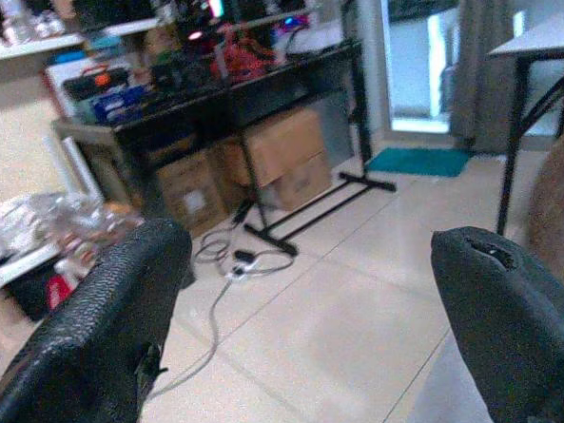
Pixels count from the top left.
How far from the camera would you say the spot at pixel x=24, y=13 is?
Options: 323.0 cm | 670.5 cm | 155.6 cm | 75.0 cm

155.6 cm

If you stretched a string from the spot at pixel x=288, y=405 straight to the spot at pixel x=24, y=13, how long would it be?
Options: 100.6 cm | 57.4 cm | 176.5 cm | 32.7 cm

176.5 cm

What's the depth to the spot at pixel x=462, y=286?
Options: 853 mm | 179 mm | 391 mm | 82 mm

82 mm

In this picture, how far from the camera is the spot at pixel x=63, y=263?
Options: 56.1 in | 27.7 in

56.1 in

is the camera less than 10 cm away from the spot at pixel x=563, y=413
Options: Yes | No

Yes

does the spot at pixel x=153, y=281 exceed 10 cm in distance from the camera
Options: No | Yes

No

